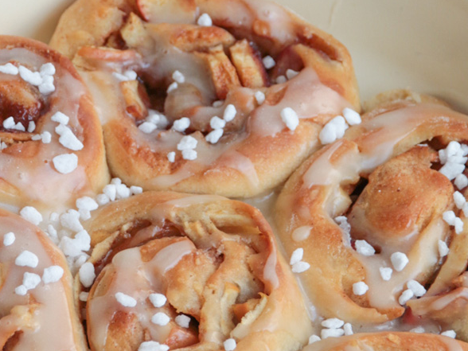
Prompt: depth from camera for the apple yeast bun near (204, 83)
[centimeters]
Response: That's 37.4 cm.

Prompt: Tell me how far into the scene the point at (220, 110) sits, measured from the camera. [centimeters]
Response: It's 36.5 cm away.

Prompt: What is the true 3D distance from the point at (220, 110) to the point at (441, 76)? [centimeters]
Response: roughly 7.6 cm

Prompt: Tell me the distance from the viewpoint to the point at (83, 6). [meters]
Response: It's about 0.384 m away.

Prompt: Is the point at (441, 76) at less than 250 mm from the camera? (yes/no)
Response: no

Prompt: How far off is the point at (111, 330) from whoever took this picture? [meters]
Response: The depth is 0.318 m.

